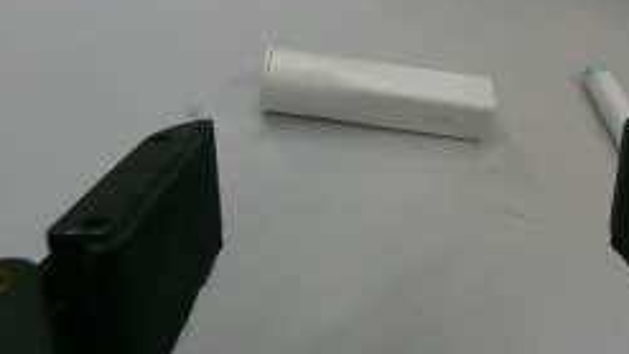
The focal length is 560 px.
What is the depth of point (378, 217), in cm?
18.8
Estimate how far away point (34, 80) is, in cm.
21.1
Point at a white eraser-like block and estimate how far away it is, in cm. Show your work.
Position in the image: (357, 92)
Edges: (264, 78), (491, 110)
Span in pixels = √((491 − 264)² + (110 − 78)²) = 229 px
Physical span ≈ 8.5 cm
Distance from the camera = focal length × physical span ÷ span in pixels = 560 × 8.5 ÷ 229 = 20.8 cm
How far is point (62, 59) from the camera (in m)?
0.22
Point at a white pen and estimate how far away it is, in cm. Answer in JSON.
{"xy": [602, 85], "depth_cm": 24.2}
